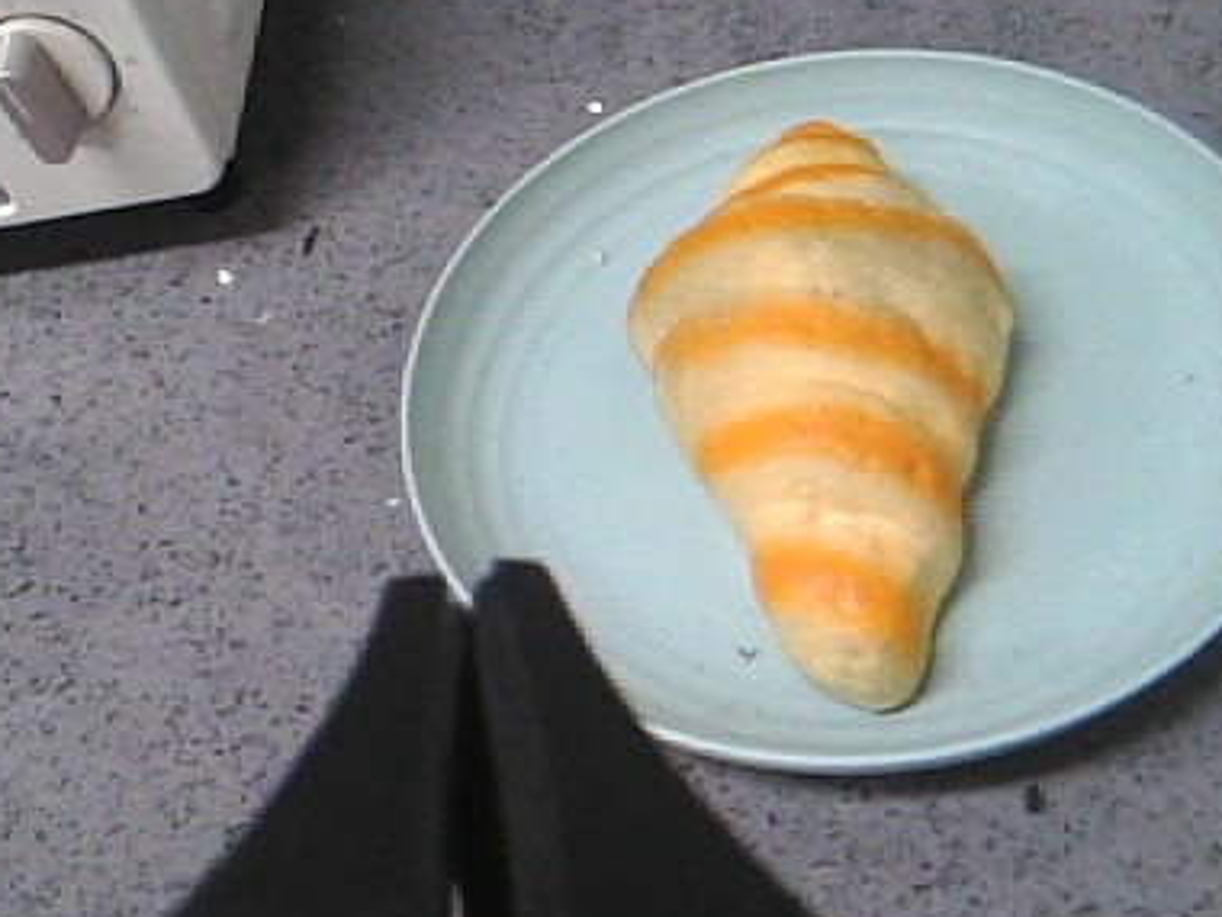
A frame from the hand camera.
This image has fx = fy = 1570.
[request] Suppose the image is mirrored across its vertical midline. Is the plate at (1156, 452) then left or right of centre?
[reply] left
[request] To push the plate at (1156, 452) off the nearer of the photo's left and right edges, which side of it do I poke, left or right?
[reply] left
